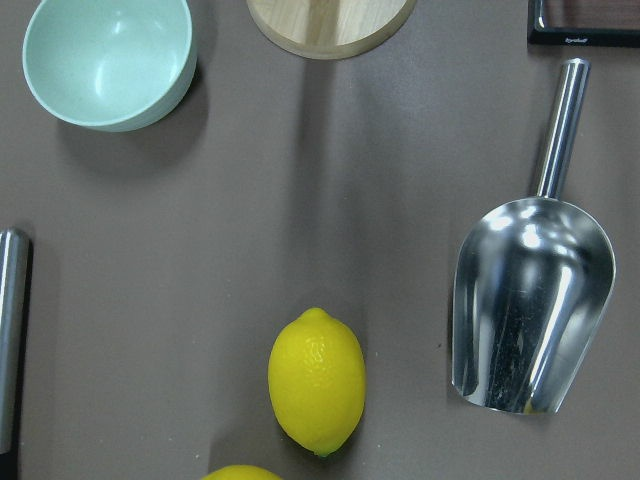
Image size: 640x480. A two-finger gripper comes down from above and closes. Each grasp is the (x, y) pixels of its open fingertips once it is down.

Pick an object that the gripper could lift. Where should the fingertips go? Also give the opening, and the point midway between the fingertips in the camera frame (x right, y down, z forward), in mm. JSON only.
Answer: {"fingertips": [[270, 331], [368, 427]], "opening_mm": 90, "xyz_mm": [-2, 93, 309]}

